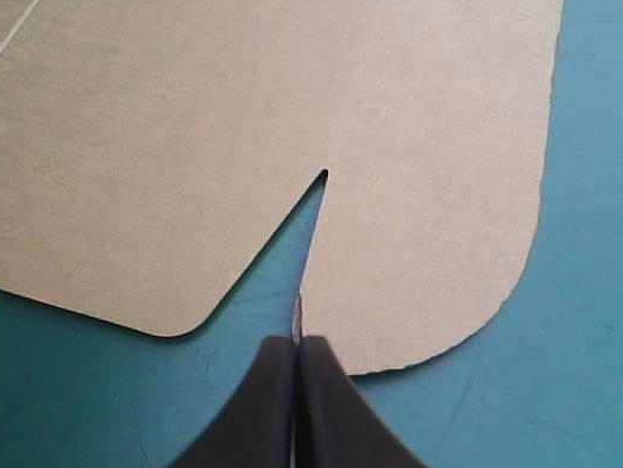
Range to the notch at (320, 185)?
about 0.270 metres
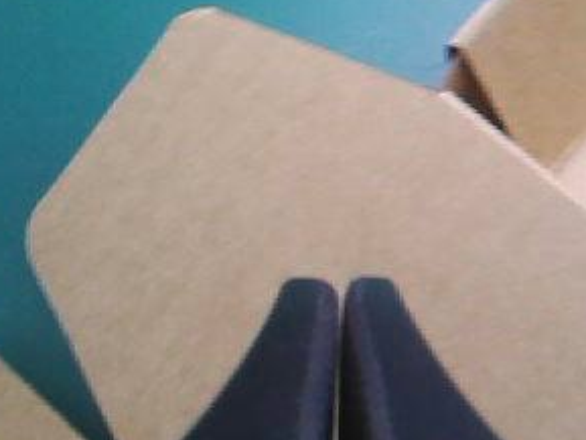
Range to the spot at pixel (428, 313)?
about 0.262 metres
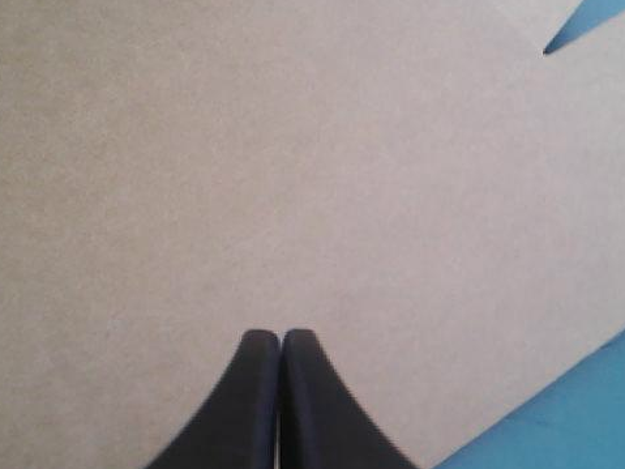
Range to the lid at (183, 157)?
about 0.269 metres
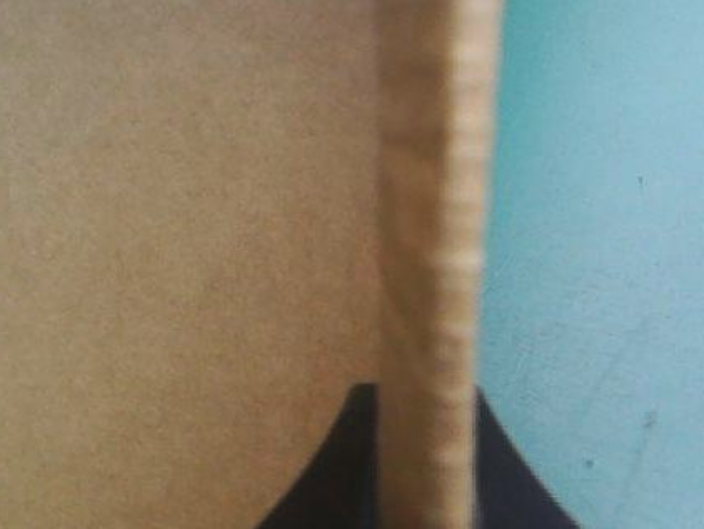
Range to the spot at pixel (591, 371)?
about 0.441 metres
